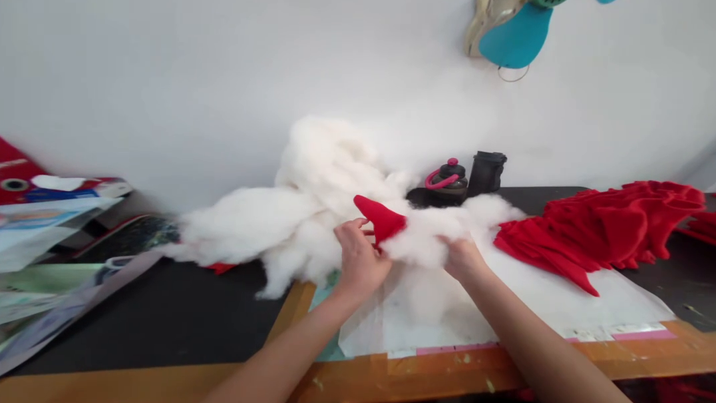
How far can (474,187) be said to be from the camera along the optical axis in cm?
59.7

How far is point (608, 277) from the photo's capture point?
0.324 metres

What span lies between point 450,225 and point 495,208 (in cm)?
24.3

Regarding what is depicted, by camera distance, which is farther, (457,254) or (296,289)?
(296,289)

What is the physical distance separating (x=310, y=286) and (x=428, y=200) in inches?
18.28

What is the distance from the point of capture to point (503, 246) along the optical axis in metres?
0.395

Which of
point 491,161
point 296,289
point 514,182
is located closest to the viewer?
point 296,289

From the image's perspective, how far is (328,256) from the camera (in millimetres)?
405

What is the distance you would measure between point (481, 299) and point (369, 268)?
0.159 metres

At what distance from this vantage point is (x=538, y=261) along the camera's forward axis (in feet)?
1.154

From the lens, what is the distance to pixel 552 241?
355 mm

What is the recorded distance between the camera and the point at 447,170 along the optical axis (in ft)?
1.908

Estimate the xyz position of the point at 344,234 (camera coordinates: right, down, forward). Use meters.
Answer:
(-0.018, 0.064, 0.326)

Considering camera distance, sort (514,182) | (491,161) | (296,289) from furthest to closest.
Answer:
(514,182) > (491,161) > (296,289)

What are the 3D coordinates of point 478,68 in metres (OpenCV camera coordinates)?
(0.287, -0.427, 0.433)

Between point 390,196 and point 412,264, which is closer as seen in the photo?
point 412,264

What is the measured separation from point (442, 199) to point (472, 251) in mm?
436

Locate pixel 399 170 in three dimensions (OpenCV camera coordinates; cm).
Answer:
(13.1, -12.8, 64.5)

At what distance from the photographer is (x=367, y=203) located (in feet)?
1.062

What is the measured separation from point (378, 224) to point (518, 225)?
312mm

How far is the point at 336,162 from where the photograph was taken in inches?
17.53

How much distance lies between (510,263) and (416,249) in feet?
0.812
